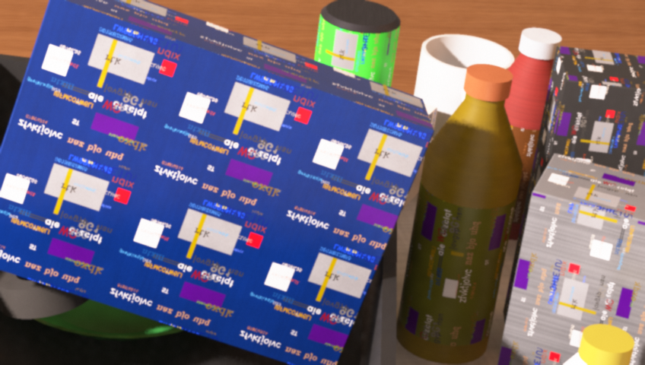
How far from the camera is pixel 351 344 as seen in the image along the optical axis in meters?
1.091

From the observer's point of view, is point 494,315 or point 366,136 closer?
point 366,136

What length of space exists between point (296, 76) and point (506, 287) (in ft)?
1.150

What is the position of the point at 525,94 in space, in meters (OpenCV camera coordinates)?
(0.153, -0.066, 1.207)

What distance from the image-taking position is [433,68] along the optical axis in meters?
1.305

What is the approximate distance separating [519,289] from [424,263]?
4.08 inches

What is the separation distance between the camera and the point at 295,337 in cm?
94.8

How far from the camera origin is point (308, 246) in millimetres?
929

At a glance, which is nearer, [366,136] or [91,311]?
[366,136]

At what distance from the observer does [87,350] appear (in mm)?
1047

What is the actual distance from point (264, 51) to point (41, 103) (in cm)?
13.2

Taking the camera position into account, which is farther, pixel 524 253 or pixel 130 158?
pixel 524 253

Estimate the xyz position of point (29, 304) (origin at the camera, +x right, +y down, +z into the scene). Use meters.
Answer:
(-0.175, 0.073, 0.960)

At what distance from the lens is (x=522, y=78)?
3.965ft

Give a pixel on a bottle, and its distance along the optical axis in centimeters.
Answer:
(462, 225), 104.1 centimeters

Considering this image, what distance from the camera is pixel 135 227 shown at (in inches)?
36.27

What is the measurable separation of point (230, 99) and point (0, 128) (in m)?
0.337

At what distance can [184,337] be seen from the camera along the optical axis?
107.5 cm
